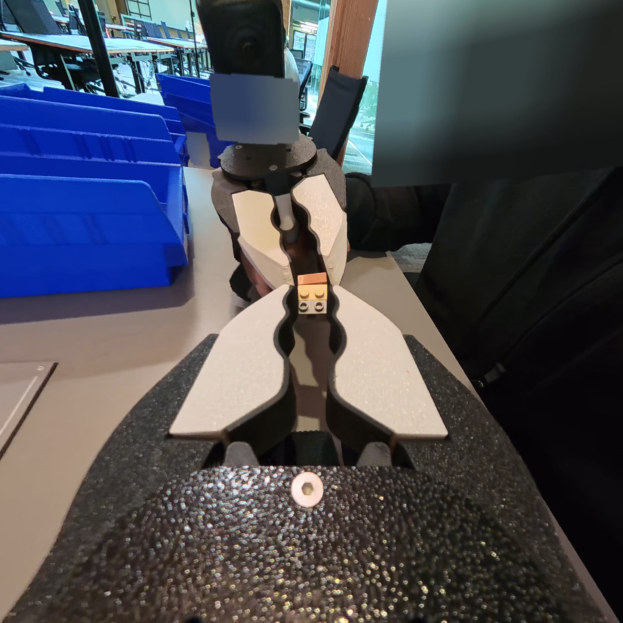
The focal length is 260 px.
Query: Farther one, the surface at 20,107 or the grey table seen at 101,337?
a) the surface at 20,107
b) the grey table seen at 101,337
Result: a
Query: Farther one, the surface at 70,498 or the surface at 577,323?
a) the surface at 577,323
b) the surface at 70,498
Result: a
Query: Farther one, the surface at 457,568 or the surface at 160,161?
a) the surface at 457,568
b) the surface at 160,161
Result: b
